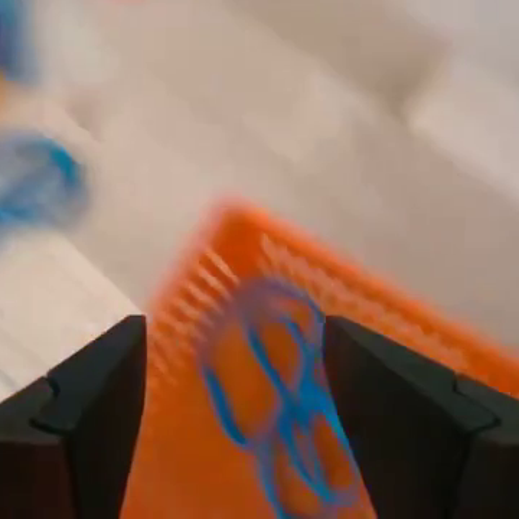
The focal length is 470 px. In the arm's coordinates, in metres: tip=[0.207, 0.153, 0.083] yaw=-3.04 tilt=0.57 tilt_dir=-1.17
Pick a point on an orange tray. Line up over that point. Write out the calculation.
Orange tray: at (193, 480)
Going straight down, the gripper lands at: (262, 338)
Offset right in the image ≈ -0.030 m
Offset up in the image ≈ -0.060 m
Image right, in the arm's axes = (cos(yaw), sin(yaw)) = (cos(-3.04), sin(-3.04)) = (-0.995, -0.101)
Image up, in the arm's axes = (-sin(yaw), cos(yaw)) = (0.101, -0.995)
Move = offset right * image right + offset up * image up = -0.030 * (-0.995, -0.101) + (-0.060) * (0.101, -0.995) = (0.024, 0.063) m
New position = tip + move = (0.207, 0.153) + (0.024, 0.063) = (0.231, 0.216) m
Distance to move = sqrt(0.024^2 + 0.063^2) = 0.067 m
Lined up already (within 0.02 m)? 0.067 >= 0.02, so no
